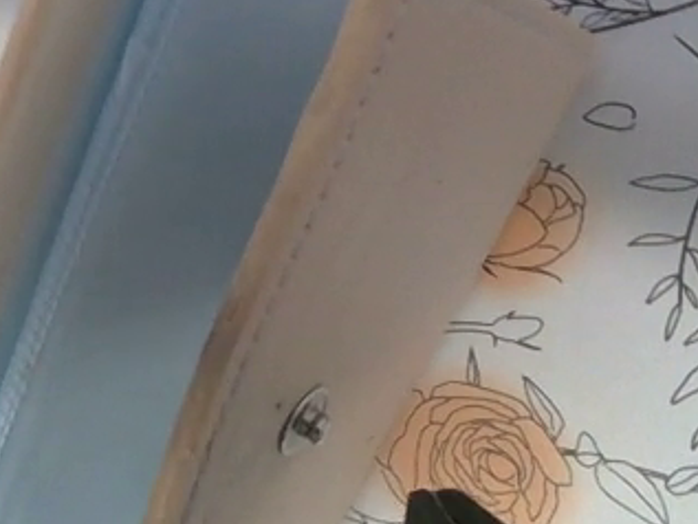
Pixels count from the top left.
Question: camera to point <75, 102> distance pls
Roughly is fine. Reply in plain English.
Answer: It's about 10 centimeters away.

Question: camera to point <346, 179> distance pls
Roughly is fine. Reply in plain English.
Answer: It's about 9 centimeters away.

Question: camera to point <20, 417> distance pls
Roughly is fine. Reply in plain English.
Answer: It's about 12 centimeters away.

